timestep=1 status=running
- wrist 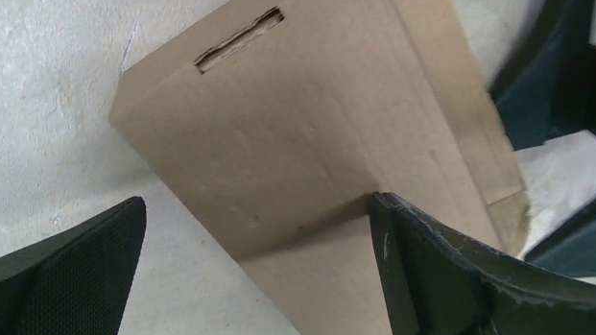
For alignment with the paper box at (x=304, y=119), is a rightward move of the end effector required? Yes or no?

Yes.

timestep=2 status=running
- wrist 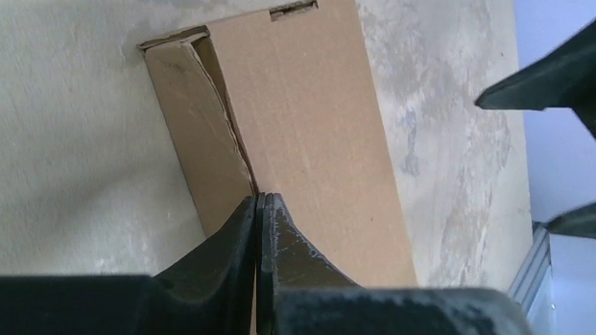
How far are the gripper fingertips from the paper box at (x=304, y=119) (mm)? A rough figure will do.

38

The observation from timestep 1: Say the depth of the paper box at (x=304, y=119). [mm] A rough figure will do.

126

